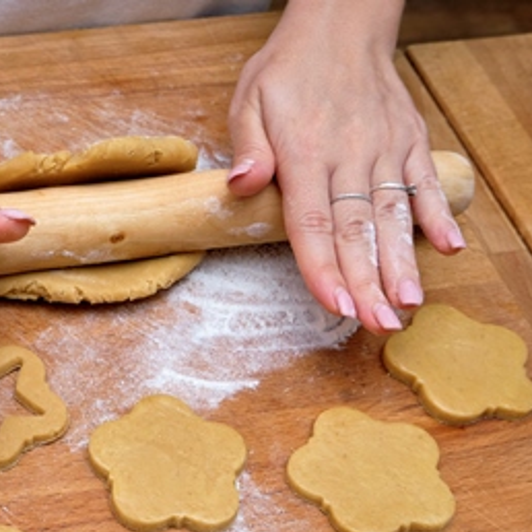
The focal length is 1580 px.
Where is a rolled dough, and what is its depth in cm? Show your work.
Location: (91, 172)
Edge pixels: (15, 300), (174, 137)
Size in the image = √((174 − 15)² + (300 − 137)²) = 228 px
Actual size ≈ 10.6 cm
Distance from the camera = focal length × actual size / size in the image = 1580 × 10.6 / 228 = 73.5 cm
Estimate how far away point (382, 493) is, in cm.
67.3
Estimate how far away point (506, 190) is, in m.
0.834
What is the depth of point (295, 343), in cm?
73.1
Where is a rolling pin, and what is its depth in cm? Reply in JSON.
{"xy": [71, 227], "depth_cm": 72.1}
